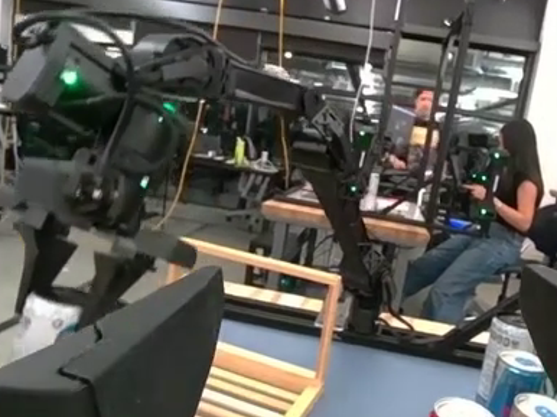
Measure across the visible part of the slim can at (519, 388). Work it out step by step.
True size ≈ 4.2 cm
Edge pixels: (496, 383), (538, 392)
Size in pixels = √((538 - 496)² + (392 - 383)²) = 43 px
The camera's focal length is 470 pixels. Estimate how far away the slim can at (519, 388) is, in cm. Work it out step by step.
Depth = focal length × true size / size in pixels = 470 × 4.2 / 43 = 45.9 cm
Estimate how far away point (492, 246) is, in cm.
212.1
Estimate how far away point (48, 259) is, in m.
0.40
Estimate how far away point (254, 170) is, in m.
3.38
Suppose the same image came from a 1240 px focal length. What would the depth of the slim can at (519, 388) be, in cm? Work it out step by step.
Depth = focal length × true size / size in pixels = 1240 × 4.2 / 43 = 121.1 cm
